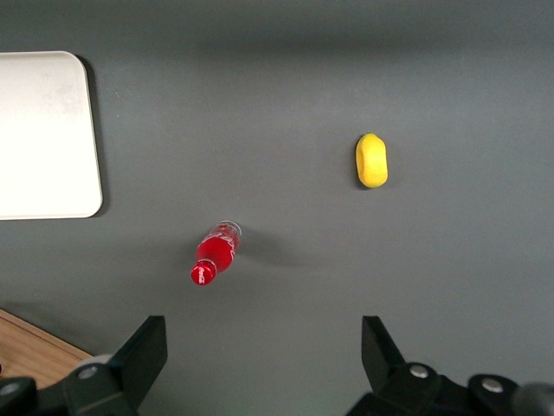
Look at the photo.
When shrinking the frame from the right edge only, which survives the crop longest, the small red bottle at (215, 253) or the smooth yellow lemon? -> the small red bottle
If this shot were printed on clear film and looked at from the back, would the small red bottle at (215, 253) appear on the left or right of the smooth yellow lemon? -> right
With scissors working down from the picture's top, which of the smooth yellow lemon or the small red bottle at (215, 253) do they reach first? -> the smooth yellow lemon
